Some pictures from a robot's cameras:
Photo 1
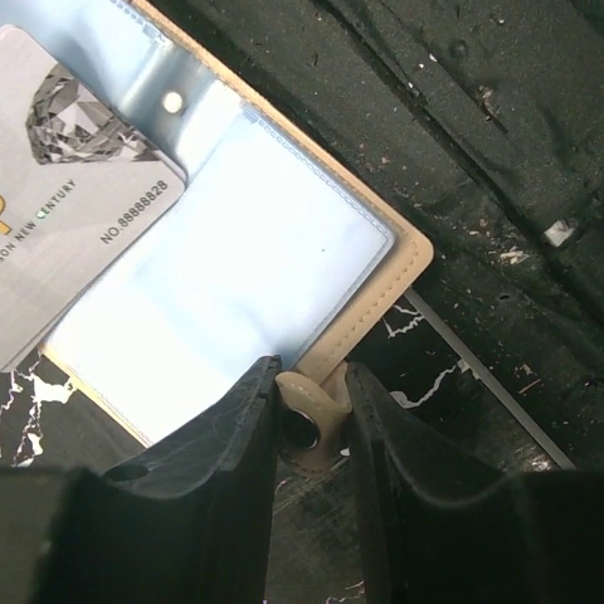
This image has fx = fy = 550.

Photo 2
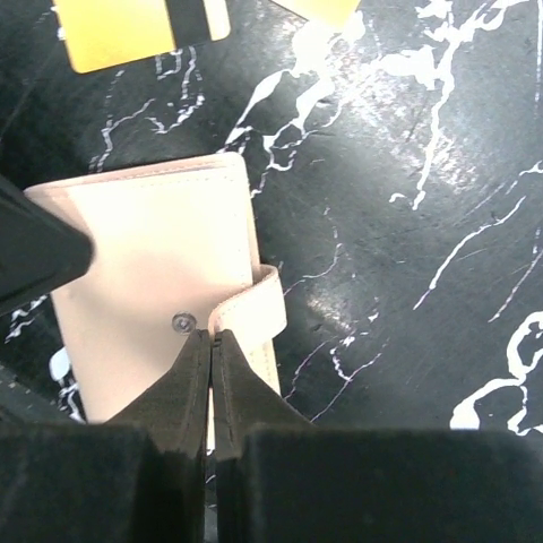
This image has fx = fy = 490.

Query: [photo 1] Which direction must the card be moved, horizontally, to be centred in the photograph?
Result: right
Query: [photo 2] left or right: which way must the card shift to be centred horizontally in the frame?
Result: right
